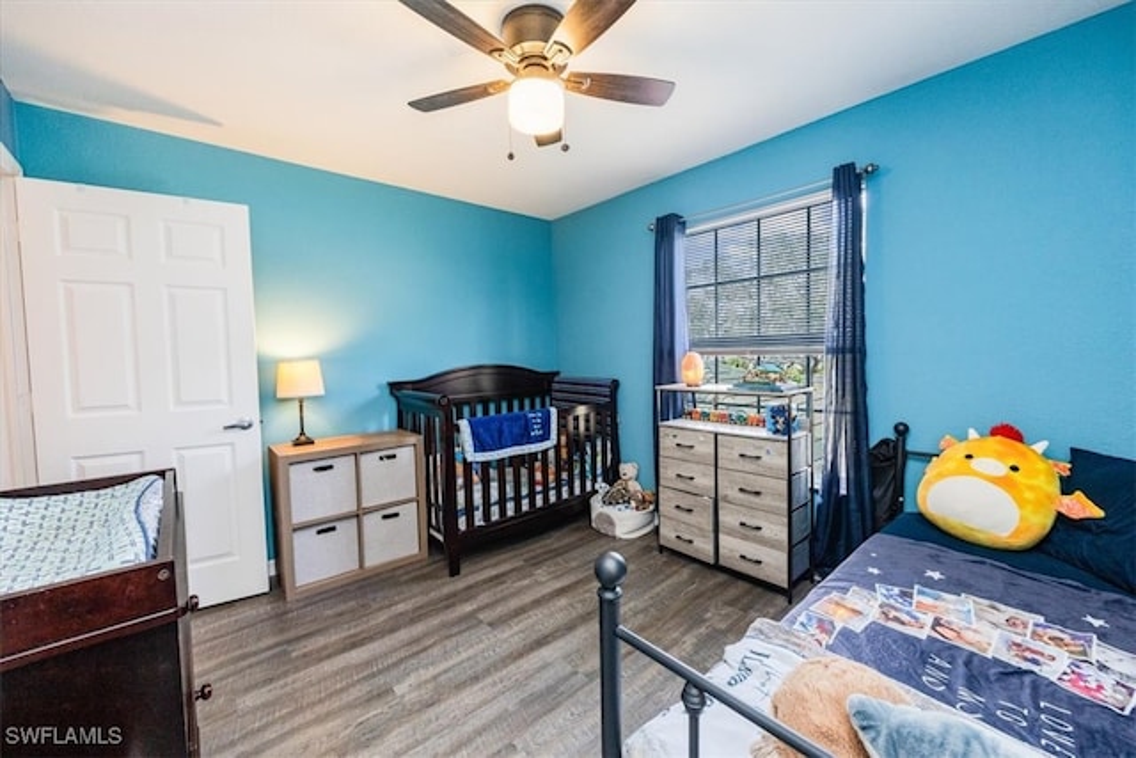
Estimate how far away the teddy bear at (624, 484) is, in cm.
338.1
